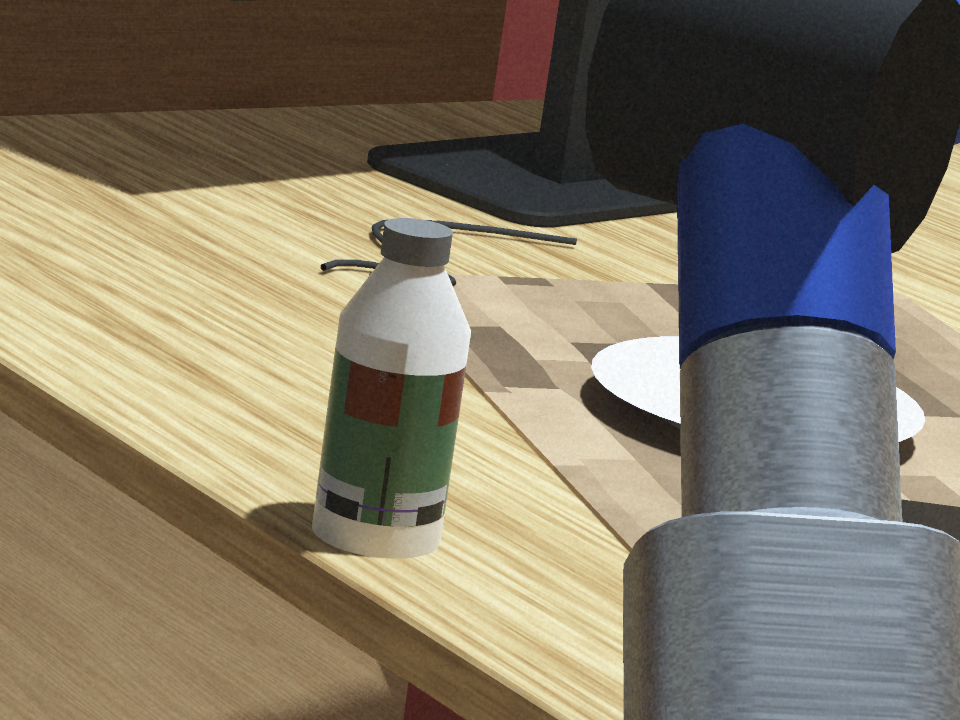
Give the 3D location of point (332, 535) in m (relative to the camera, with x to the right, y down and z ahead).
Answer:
(-0.065, 0.077, 1.288)

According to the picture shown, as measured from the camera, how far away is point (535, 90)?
10.112ft

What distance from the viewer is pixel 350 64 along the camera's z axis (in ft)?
17.587

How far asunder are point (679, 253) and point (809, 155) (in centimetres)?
4.0

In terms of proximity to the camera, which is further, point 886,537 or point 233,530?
point 233,530

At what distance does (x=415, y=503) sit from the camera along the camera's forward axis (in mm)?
1280

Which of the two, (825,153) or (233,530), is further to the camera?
(233,530)

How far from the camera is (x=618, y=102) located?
68.8 cm

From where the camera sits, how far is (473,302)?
1.678m

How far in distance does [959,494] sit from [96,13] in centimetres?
372.8

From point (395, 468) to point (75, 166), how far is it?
64.7cm

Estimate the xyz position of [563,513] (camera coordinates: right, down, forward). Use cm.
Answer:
(3.9, 7.2, 137.1)

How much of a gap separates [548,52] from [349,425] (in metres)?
1.827

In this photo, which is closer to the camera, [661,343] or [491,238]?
[661,343]

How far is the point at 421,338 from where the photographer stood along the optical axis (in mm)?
1256

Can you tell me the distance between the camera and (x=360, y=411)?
1.267m

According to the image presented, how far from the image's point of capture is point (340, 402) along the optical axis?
1275 millimetres

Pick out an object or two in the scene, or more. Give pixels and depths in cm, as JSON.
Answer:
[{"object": "monitor", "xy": [524, 164], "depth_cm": 199.0}]
